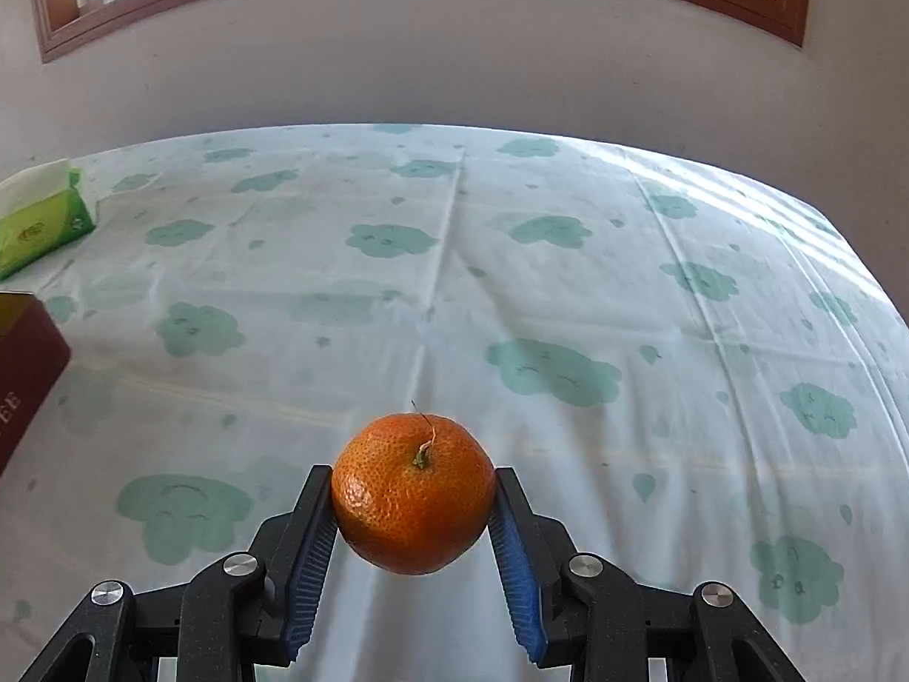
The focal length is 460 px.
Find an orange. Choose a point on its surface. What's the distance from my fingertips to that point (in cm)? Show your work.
Where the fingertips would meet: at (413, 485), depth: about 12.9 cm
Orange: at (414, 481), depth: about 9.8 cm
Forward = object depth - fingertip depth = 9.8 - 12.9 = -3.1 cm
Right of the fingertips: about 0.0 cm
Down from the fingertips: about -1.0 cm
Distance = sqrt(forward^2 + right^2 + down^2) = sqrt((-3.1)^2 + 0.0^2 + (-1.0)^2) = 3.3 cm
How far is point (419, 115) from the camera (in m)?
0.684
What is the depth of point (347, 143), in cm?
46.0
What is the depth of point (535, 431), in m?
0.201
